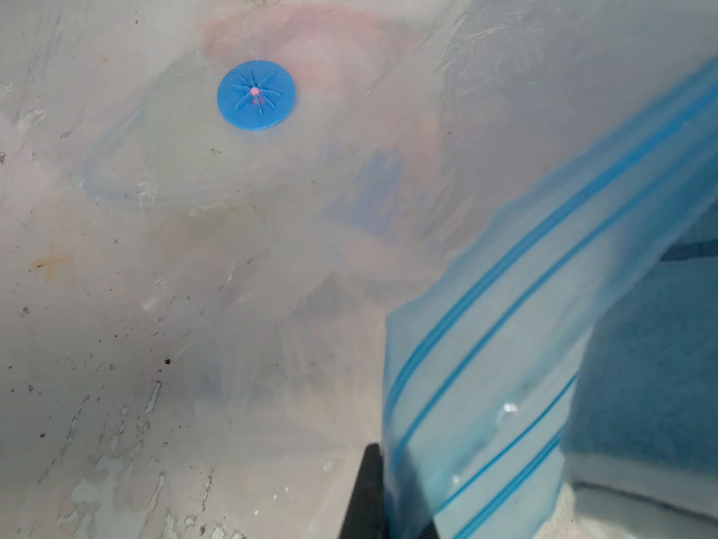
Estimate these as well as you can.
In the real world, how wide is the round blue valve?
Approx. 2.1 in
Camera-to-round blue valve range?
Approx. 10.0 in
